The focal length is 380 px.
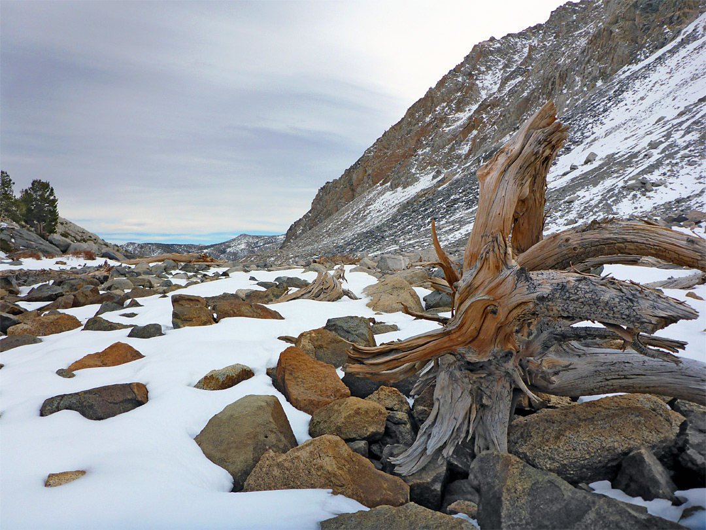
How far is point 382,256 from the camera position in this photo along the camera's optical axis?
15758mm

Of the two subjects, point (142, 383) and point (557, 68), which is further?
point (557, 68)

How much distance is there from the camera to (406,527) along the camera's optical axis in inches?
79.7

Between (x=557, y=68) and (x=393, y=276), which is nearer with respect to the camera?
(x=393, y=276)

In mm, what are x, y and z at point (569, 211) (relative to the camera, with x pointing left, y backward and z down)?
(-10107, -17656, -2515)

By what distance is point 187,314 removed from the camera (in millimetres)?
5426

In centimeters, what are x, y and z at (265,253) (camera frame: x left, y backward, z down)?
(1207, -5234, -158)

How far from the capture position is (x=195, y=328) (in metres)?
4.96

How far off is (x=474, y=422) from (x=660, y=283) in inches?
217

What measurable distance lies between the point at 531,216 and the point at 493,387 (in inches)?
61.5

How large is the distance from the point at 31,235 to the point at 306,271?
1556cm

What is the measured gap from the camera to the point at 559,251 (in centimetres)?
299

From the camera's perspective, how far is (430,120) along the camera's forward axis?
67625 mm

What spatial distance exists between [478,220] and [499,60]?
80273 millimetres

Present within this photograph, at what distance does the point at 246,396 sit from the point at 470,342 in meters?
1.92

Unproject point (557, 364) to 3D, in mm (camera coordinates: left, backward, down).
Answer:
(-1592, -2951, 772)

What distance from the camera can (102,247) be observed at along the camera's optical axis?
84.3 ft

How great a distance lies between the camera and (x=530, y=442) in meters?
2.69

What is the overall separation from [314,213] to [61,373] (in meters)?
75.2

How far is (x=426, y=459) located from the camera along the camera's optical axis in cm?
274

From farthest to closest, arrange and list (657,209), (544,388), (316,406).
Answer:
(657,209), (316,406), (544,388)

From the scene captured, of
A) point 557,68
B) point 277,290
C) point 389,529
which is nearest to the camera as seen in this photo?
point 389,529
